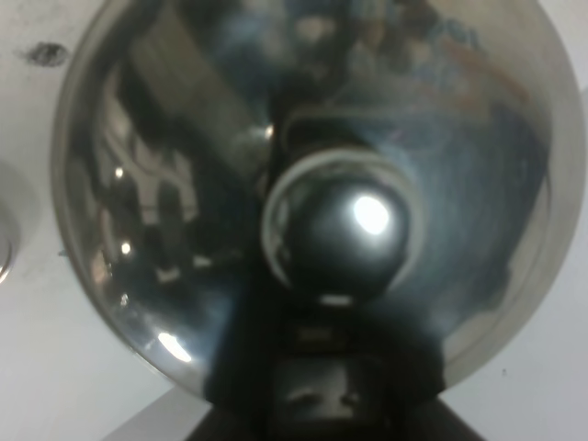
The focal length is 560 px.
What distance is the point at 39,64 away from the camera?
0.176 meters

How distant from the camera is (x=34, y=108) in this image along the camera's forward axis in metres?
0.186

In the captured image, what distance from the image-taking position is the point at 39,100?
18.4 cm

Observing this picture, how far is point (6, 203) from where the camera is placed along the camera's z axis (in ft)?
0.678

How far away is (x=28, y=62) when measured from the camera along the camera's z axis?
17.5 cm

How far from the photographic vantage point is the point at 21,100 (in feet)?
0.598

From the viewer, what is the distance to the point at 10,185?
20.2 centimetres

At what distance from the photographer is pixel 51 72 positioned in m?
0.178

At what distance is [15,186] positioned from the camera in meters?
0.203
